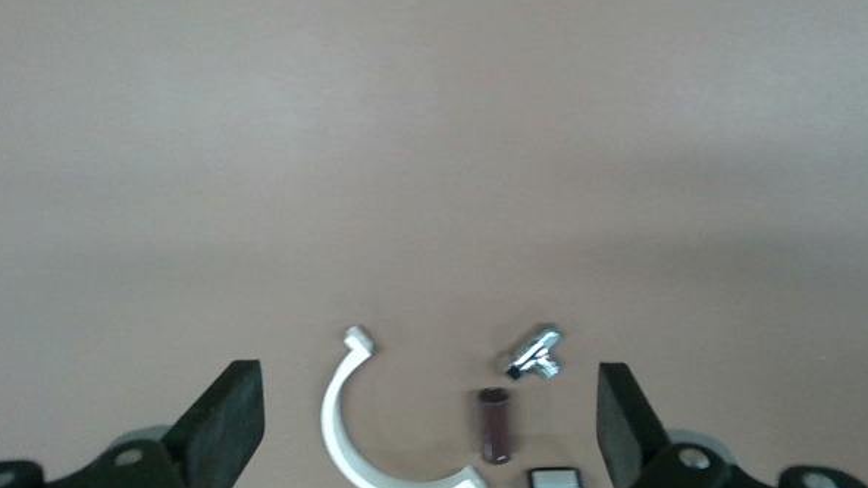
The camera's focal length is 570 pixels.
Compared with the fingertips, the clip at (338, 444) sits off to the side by 11.0 centimetres left.
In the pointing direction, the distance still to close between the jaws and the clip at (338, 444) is 35.2 centimetres.
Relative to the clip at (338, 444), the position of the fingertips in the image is higher.
